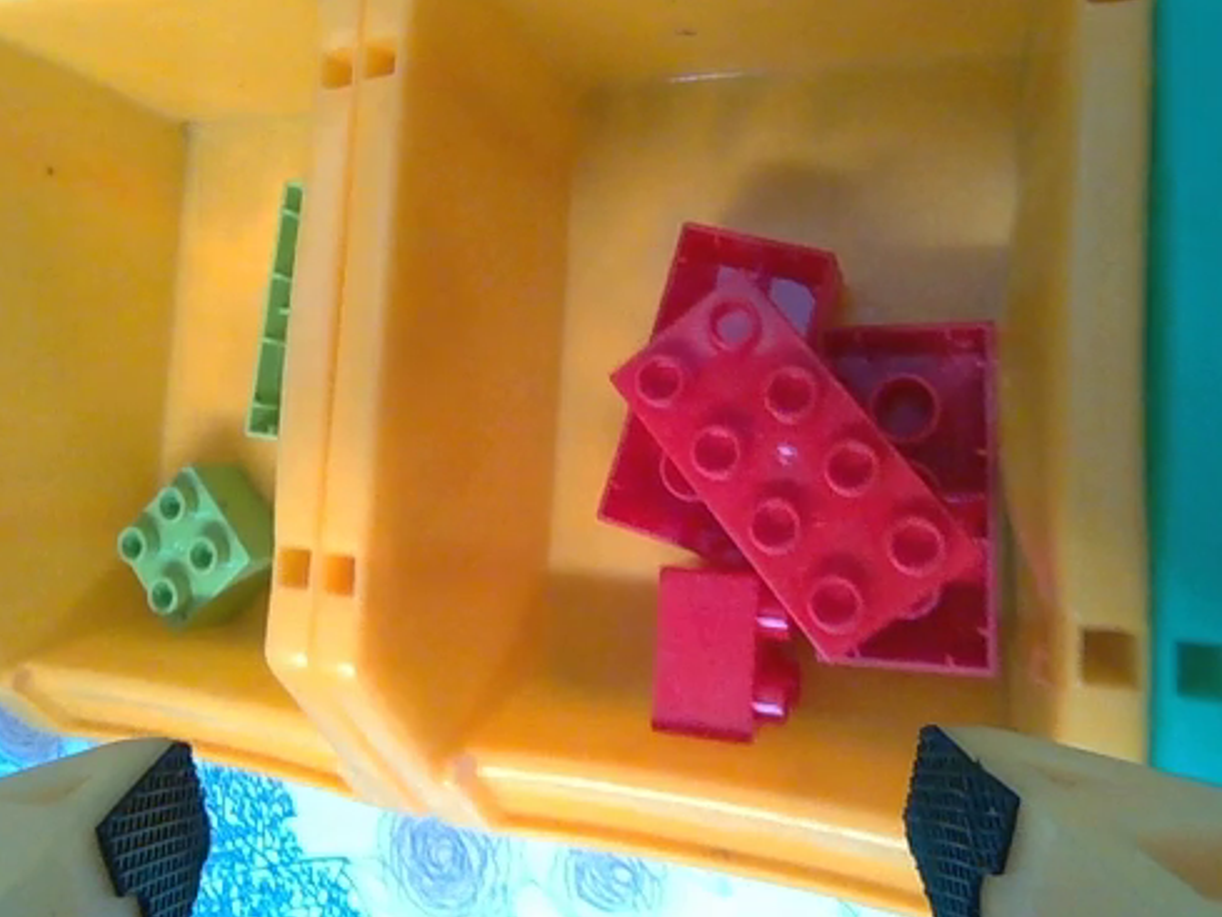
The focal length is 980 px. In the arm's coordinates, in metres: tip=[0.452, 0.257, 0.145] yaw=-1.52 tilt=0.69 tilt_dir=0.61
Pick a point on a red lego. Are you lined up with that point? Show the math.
Red lego: pixel (813, 493)
Spot straight below the gripper: (755, 658)
Error right in the picture ≈ 0.014 m
Error up in the picture ≈ 0.029 m
Picture right, in the arm's axes = (cos(yaw), sin(yaw)) = (cos(-1.52), sin(-1.52)) = (0.051, -0.999)
Picture up, in the arm's axes = (-sin(yaw), cos(yaw)) = (0.999, 0.051)
Move = error right · picture right + error up · picture up = 0.014 · (0.051, -0.999) + 0.029 · (0.999, 0.051) = (0.030, -0.013) m
New position = tip + move = (0.452, 0.257) + (0.030, -0.013) = (0.482, 0.244) m
Length of the move = √(0.030² + (-0.013)²) = 0.033 m
Lined up (within 0.02 m)? 0.033 ≥ 0.02, so no
